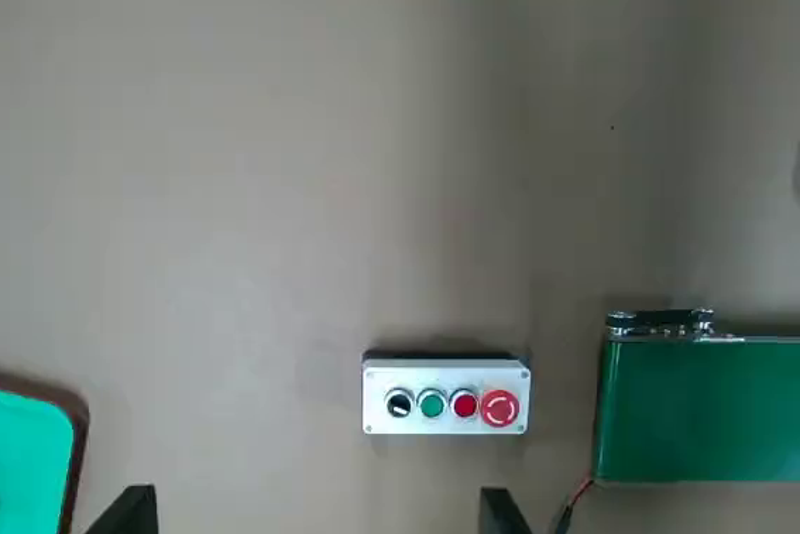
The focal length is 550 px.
If the white control box near (415, 396) were set centered on the red button near (500, 408), would some of the red button near (500, 408) still show around it when seen from above?
no

To describe the white control box near (415, 396) compared to the red button near (500, 408) in real life, which word is inaccurate, smaller or bigger?
smaller

